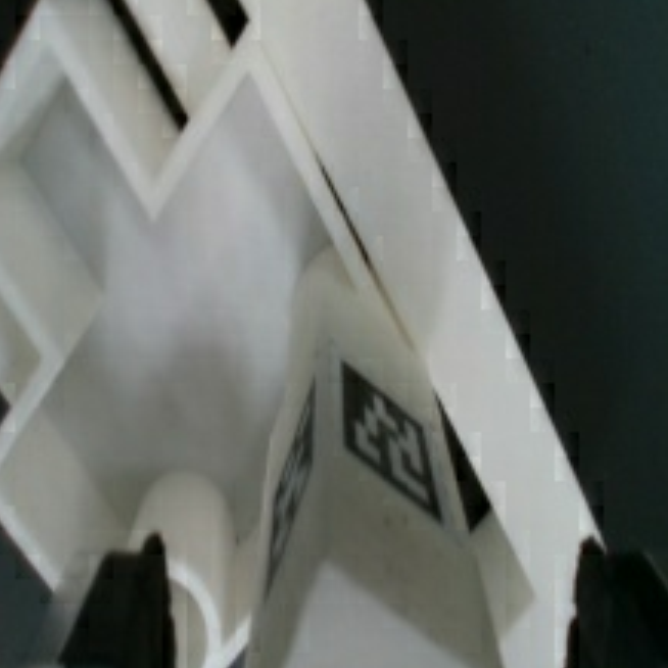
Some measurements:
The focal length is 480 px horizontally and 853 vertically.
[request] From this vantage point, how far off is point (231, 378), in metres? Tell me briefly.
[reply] The camera is separated from point (231, 378) by 0.155 metres.
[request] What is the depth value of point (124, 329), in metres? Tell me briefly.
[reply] Point (124, 329) is at a depth of 0.150 metres.
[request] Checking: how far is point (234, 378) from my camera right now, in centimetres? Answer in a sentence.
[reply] Seen from the camera, point (234, 378) lies at a depth of 15.5 centimetres.
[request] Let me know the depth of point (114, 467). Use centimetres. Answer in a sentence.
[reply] In this image, the depth of point (114, 467) is roughly 16.0 centimetres.
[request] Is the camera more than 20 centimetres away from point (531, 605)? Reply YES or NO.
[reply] NO.
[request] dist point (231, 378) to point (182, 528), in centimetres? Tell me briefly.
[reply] Between point (231, 378) and point (182, 528), the distance is 2.9 centimetres.
